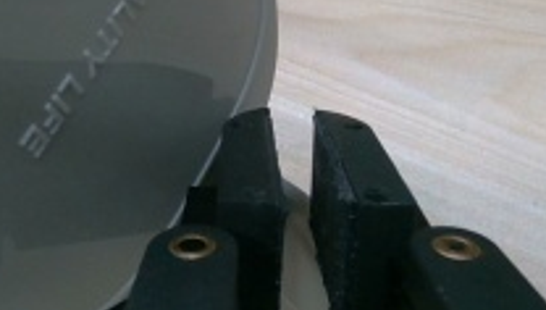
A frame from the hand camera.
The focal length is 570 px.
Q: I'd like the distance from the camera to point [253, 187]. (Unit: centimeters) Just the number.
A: 8.1
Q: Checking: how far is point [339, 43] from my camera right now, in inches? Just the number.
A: 9.6
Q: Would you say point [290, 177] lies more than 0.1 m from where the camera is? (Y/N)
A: Y
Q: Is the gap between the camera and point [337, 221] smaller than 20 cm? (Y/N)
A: Y
